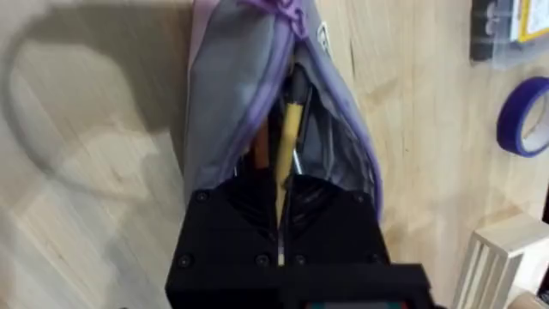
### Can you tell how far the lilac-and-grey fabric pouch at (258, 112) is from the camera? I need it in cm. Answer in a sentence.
The distance from the camera to the lilac-and-grey fabric pouch at (258, 112) is 17.3 centimetres.

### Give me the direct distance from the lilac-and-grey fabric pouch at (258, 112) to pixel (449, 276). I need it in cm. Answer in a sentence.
Between the lilac-and-grey fabric pouch at (258, 112) and pixel (449, 276), the distance is 45.8 centimetres.

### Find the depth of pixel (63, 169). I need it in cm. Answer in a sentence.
The estimated depth of pixel (63, 169) from the camera is 21.9 centimetres.

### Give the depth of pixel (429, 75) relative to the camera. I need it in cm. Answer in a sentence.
From the viewpoint of this photo, pixel (429, 75) is 31.1 centimetres away.

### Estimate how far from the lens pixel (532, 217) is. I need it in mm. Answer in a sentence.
Pixel (532, 217) sits 478 millimetres from the camera.

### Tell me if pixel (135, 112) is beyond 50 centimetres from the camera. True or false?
False.

